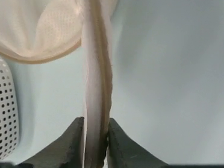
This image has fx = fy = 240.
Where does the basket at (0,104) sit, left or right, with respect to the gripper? Left
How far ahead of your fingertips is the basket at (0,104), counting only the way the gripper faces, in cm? 14.3 cm
